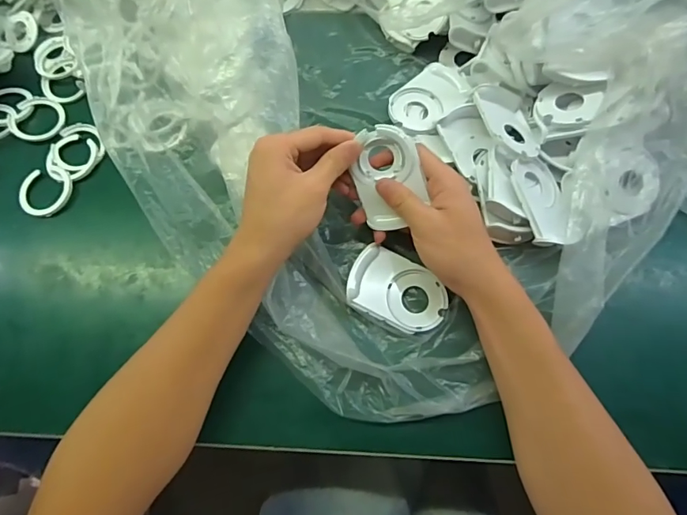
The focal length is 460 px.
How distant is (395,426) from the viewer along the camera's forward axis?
364mm

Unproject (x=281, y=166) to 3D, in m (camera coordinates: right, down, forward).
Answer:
(-0.045, -0.068, 0.332)

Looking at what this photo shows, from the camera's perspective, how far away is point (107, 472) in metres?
0.302

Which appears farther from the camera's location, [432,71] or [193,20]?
[432,71]

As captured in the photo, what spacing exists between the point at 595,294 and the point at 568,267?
1.19 inches

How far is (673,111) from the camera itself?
1.279 ft

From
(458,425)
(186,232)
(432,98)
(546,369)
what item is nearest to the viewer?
(546,369)

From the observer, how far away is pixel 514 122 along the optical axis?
410 millimetres

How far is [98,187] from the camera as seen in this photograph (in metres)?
0.444

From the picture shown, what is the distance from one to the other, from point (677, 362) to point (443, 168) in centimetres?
24.6

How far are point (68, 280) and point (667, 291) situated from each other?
0.523 meters

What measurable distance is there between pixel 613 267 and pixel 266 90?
336 mm

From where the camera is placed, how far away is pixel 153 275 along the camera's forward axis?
40.9 centimetres

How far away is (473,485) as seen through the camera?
486 mm

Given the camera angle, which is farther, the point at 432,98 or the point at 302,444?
the point at 432,98

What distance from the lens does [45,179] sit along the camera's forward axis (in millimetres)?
446

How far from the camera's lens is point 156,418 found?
31.5 centimetres

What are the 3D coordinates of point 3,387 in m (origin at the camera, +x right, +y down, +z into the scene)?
(-0.276, 0.104, 0.382)

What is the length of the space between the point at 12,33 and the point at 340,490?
60.1cm

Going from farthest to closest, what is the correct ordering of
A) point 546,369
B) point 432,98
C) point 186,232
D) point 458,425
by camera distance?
point 432,98, point 186,232, point 458,425, point 546,369

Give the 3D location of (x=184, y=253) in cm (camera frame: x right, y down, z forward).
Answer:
(-13.7, -0.5, 39.7)

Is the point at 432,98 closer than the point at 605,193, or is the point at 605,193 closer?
the point at 605,193

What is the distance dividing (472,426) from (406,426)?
5.0cm
